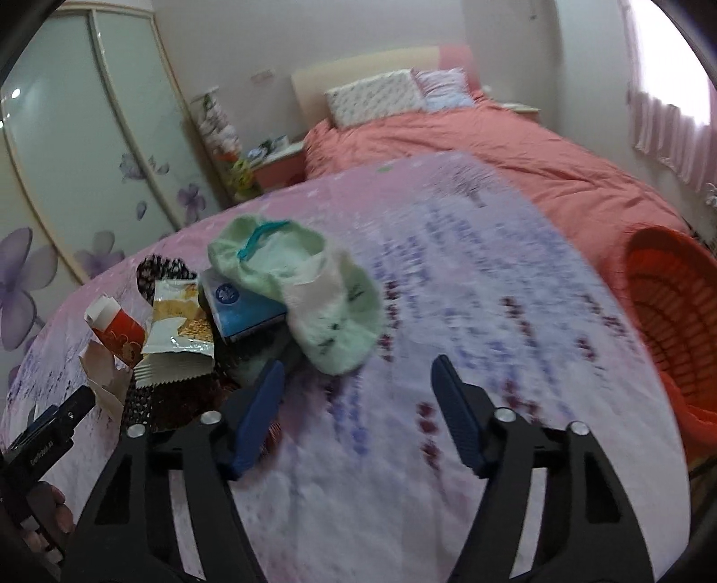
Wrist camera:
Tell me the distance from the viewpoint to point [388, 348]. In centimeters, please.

~18.1 cm

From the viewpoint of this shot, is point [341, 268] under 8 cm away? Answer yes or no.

no

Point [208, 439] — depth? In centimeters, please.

~6.1 cm

